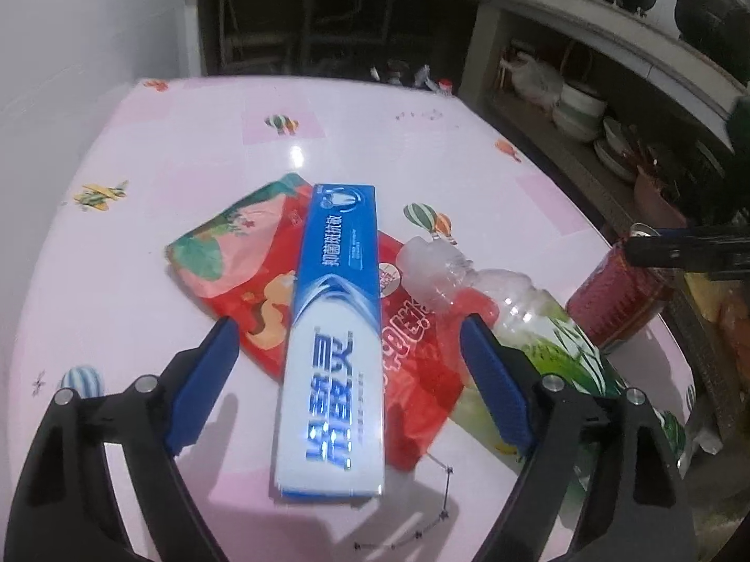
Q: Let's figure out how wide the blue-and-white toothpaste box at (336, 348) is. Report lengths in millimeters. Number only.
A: 46
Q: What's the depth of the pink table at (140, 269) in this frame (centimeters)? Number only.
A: 20.4
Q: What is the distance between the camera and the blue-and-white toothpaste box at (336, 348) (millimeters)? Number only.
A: 149
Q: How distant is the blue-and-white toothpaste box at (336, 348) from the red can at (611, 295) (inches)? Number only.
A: 7.2
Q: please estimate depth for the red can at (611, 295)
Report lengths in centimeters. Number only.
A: 16.1
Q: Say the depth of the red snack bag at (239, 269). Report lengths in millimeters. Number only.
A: 210
